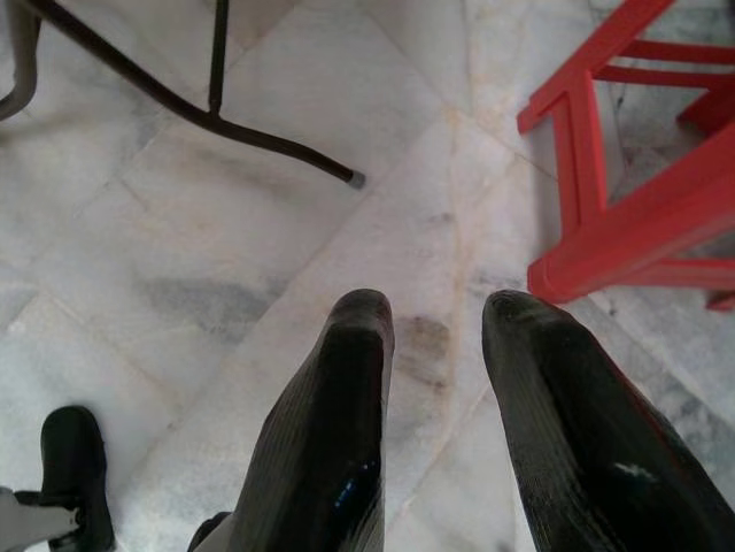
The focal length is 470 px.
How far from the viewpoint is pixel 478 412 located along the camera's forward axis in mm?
685

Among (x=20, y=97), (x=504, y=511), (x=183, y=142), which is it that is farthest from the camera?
(x=183, y=142)

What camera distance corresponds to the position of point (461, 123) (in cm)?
79.9

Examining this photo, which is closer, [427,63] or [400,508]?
[400,508]

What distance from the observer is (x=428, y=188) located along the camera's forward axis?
0.765 metres

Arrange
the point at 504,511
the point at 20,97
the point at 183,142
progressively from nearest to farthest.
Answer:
the point at 20,97 < the point at 504,511 < the point at 183,142

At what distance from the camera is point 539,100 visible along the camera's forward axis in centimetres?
74.1

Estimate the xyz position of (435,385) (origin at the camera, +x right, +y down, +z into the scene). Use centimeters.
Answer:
(9.7, 16.8, 68.9)

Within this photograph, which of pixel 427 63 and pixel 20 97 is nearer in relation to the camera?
pixel 20 97

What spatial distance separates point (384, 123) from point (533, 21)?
0.362m

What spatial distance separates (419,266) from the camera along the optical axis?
28.81 inches

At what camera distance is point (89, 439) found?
1.994ft

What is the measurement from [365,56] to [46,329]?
0.668 m

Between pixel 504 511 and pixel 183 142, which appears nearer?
pixel 504 511

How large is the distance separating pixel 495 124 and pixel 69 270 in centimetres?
72.2

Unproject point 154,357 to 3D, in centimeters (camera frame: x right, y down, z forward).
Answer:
(-30.9, 12.1, 66.2)

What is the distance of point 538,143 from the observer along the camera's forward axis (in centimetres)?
80.1

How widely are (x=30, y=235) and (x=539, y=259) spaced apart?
2.548 feet

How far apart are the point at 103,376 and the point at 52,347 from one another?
3.40 inches

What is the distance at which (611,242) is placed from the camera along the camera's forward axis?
56.6 centimetres

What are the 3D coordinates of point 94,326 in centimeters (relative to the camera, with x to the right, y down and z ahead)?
(-39.9, 7.8, 66.6)

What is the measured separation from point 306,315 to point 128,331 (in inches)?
10.12

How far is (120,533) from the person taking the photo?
60.5 cm
